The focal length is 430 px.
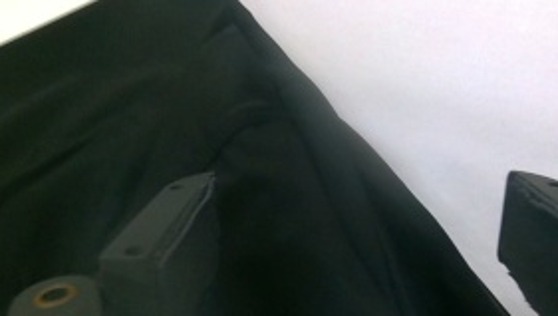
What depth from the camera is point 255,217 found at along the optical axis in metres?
0.130

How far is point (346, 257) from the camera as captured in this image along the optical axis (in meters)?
0.113

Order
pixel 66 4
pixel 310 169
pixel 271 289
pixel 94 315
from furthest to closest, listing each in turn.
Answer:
pixel 66 4
pixel 310 169
pixel 271 289
pixel 94 315

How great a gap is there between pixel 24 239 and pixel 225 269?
0.237ft

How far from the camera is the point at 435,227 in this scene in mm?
111

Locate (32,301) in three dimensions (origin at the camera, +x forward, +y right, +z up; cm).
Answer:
(6.4, -3.5, -2.0)

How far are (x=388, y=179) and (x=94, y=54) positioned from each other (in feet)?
0.481

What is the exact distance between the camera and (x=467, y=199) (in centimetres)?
14.1

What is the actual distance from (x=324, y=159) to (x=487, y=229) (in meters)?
0.058

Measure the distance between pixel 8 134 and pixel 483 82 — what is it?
190mm

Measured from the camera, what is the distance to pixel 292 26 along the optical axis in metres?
0.203

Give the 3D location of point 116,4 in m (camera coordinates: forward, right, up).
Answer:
(0.217, -0.077, 0.073)

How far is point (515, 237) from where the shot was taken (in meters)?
0.085

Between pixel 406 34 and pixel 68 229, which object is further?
pixel 406 34

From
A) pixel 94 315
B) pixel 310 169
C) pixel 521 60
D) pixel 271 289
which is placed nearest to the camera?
pixel 94 315

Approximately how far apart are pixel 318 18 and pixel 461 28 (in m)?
0.065

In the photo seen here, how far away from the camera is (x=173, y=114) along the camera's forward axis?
17.3 centimetres

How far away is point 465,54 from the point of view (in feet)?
0.582

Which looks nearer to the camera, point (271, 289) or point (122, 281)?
point (122, 281)

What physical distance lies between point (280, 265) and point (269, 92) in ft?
0.250

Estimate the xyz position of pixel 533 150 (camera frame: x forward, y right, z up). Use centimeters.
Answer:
(14.7, 9.2, 0.3)

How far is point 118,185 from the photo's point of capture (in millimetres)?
158

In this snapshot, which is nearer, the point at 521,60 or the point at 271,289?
the point at 271,289
